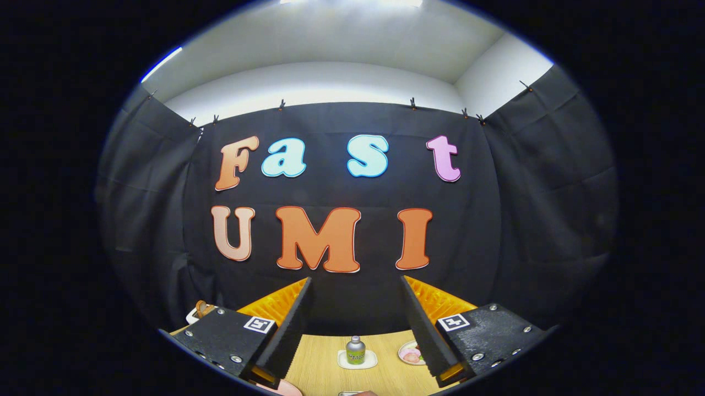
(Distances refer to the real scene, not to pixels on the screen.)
* **dist the spot at [353, 207] to the spot at [451, 284]:** 62.3cm
* **estimated depth of the spot at [451, 284]:** 69.3cm
* **closer to viewer the spot at [259, 97] vs the spot at [339, 291]:** the spot at [339, 291]
* **the spot at [221, 188] depth:** 72.7cm
* **sensor-to-spot at [364, 191] distance:** 73.5cm
